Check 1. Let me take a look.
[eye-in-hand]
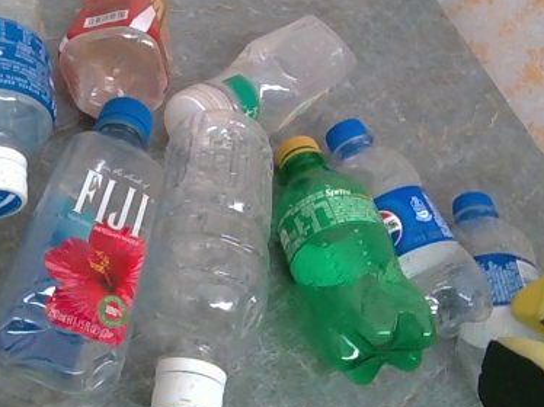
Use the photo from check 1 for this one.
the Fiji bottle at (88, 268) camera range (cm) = 23
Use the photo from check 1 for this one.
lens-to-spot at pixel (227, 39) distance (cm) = 46
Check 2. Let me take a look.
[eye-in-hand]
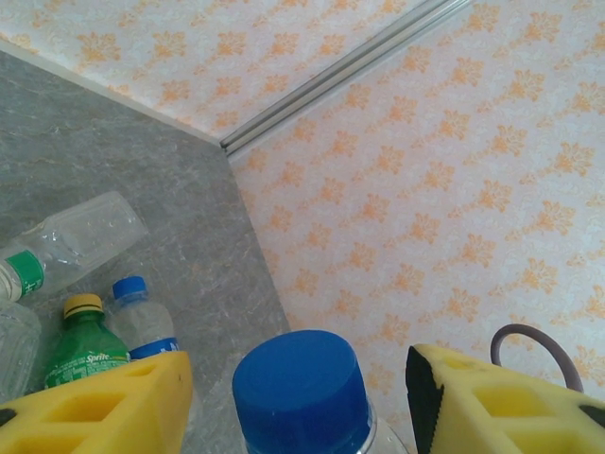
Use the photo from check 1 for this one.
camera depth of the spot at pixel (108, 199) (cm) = 25
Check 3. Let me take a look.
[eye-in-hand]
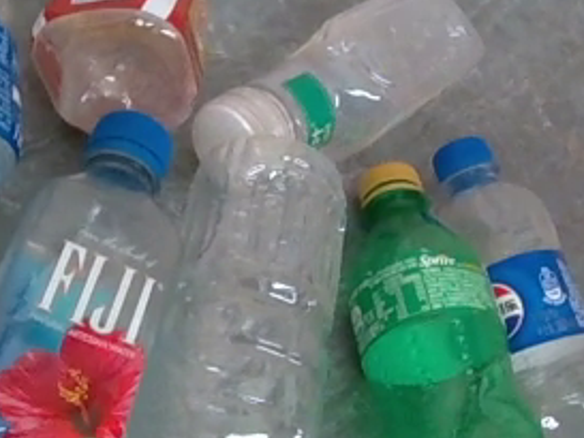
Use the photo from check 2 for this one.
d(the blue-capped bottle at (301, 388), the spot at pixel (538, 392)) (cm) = 4
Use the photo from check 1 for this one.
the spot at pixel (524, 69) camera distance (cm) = 75
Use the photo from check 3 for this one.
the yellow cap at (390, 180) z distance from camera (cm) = 39
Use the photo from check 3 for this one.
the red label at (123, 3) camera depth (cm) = 30
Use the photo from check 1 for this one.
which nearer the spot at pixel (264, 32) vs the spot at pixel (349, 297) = spot at pixel (349, 297)
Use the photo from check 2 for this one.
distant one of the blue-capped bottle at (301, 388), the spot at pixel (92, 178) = spot at pixel (92, 178)
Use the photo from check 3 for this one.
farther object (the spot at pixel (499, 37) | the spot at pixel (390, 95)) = spot at pixel (499, 37)
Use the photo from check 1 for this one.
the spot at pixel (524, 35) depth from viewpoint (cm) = 75
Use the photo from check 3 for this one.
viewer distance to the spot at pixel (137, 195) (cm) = 29
